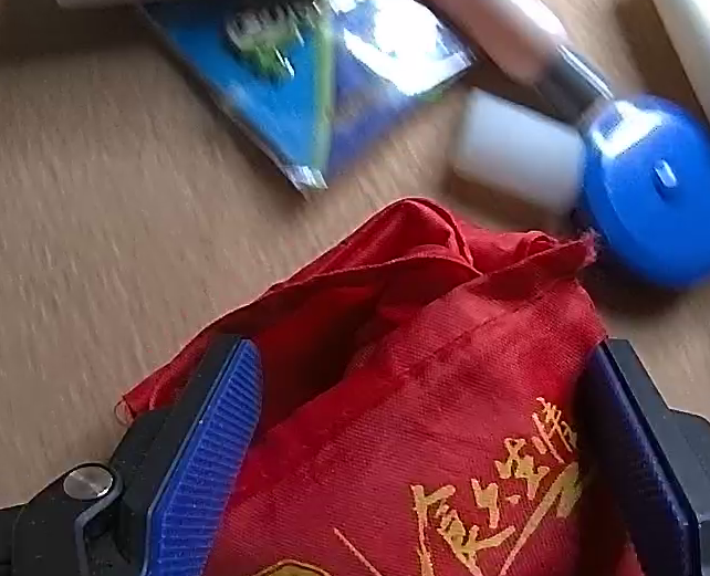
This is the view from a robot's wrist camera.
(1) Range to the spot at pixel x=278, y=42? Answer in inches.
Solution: approx. 6.1 inches
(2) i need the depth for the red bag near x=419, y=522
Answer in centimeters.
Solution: approx. 10.0 centimeters
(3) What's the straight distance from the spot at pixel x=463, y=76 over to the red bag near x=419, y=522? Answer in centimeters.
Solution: approx. 11.5 centimeters
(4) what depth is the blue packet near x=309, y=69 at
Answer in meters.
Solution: approx. 0.156 meters
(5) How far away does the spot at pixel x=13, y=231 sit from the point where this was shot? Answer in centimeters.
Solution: approx. 14.4 centimeters
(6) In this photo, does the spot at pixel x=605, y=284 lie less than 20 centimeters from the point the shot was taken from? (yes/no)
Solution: yes
